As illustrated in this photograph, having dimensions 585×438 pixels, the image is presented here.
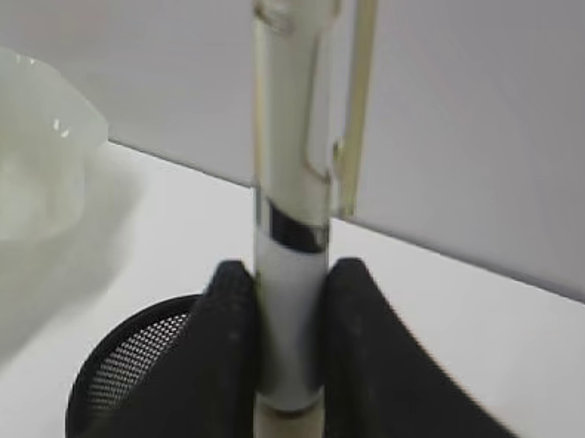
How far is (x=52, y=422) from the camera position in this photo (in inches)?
12.41

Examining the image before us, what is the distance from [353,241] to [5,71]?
24.1 centimetres

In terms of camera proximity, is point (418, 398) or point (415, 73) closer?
point (418, 398)

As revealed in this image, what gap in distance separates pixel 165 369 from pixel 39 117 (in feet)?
1.29

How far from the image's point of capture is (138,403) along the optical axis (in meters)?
0.08

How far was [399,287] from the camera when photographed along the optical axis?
1.303 feet

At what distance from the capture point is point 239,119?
0.42 m

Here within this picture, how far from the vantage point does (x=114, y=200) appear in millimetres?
443

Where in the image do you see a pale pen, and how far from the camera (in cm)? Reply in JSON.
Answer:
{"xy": [295, 136], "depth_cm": 9.7}

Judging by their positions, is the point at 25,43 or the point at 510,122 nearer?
the point at 510,122

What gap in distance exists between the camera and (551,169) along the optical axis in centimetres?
36.2

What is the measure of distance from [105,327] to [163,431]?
0.28 m

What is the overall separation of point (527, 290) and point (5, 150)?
326 mm

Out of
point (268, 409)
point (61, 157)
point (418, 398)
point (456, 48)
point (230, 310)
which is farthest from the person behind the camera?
point (61, 157)

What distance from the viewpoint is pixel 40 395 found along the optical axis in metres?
0.32

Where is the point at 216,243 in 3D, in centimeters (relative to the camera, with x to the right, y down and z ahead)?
(-4.3, 1.4, 41.9)

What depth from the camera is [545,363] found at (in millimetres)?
368

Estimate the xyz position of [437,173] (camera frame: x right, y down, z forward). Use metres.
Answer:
(0.079, -0.025, 0.392)
